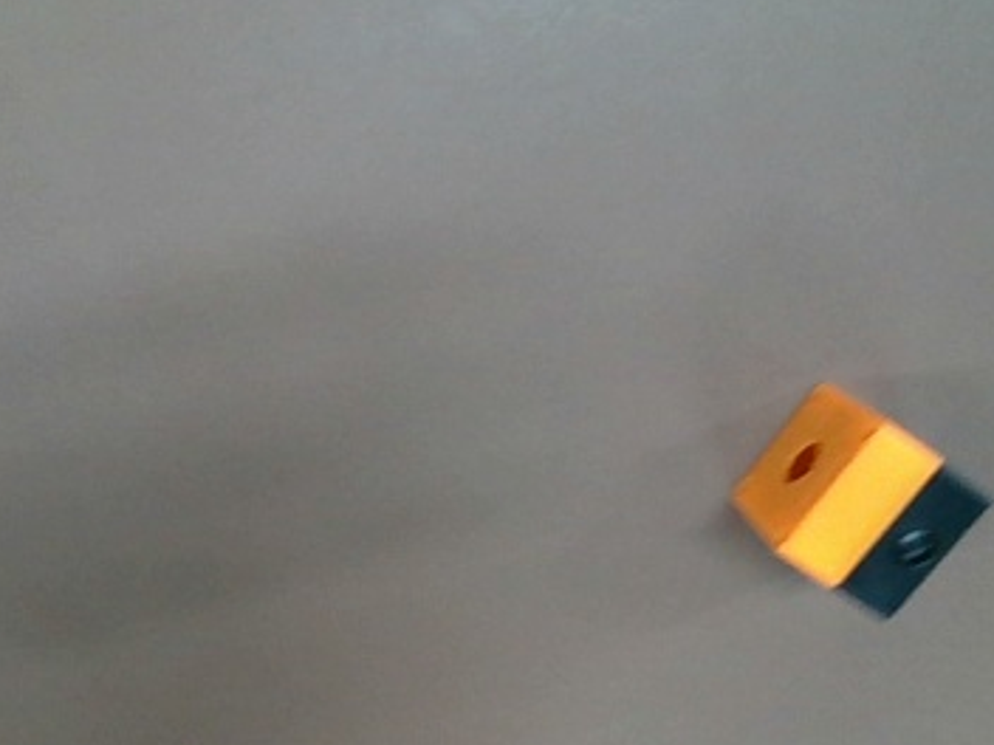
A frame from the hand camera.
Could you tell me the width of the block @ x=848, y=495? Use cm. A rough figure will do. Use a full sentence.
A gripper closing on the block @ x=848, y=495 needs an opening of about 9 centimeters.
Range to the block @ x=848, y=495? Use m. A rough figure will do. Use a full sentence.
The block @ x=848, y=495 has a depth from the camera of 0.46 meters.
